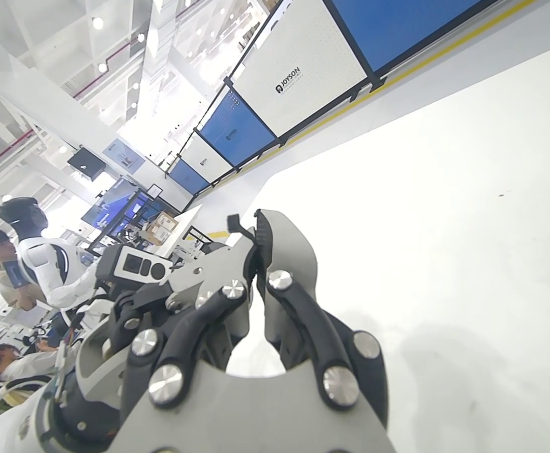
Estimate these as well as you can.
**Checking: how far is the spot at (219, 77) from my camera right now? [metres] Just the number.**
4.91

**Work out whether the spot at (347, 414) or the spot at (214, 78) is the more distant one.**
spot at (214, 78)

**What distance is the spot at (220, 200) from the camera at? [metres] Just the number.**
3.41

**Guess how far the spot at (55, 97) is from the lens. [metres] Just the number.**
3.48

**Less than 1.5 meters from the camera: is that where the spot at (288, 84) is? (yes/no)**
no

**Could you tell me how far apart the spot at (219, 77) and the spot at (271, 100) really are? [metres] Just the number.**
3.13

